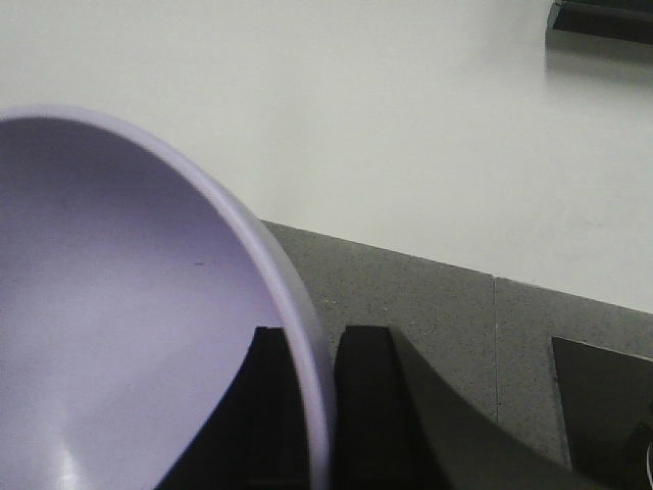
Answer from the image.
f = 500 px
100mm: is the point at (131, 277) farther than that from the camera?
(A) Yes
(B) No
A

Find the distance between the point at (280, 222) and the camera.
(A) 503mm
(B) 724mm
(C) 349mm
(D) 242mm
B

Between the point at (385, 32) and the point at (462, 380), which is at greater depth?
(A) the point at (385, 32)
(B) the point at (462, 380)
A

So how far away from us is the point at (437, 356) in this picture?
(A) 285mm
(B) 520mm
B

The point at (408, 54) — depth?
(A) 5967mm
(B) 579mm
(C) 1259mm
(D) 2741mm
B

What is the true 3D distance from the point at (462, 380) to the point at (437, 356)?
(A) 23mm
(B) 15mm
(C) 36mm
C

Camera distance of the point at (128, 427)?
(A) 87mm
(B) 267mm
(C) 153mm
C

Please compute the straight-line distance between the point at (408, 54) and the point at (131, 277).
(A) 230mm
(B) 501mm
B

